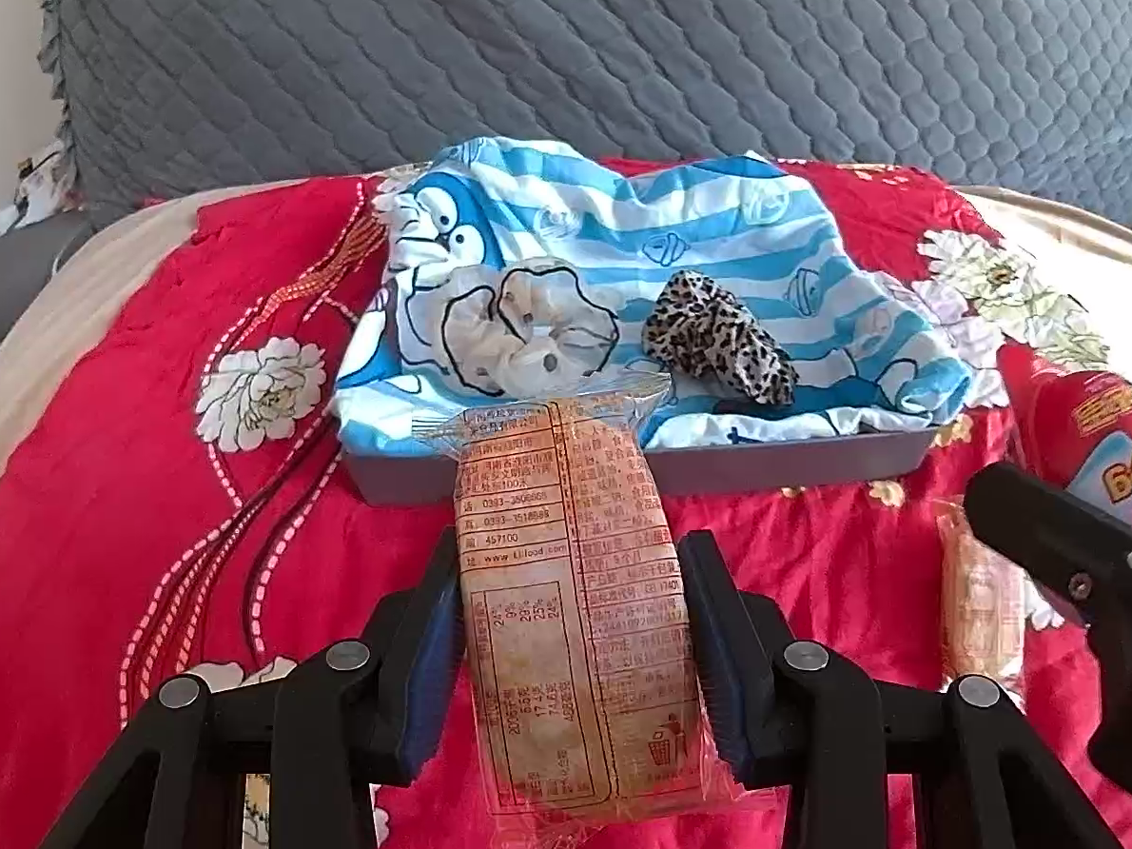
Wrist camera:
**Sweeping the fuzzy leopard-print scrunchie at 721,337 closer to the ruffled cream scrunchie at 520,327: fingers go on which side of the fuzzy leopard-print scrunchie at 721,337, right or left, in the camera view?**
right

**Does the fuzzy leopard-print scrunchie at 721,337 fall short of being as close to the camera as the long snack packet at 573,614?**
yes

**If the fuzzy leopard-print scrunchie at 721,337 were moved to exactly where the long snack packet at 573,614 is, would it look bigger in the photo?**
yes

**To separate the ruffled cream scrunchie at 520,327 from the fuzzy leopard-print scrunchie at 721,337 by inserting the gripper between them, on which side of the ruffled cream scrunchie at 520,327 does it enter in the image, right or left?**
right

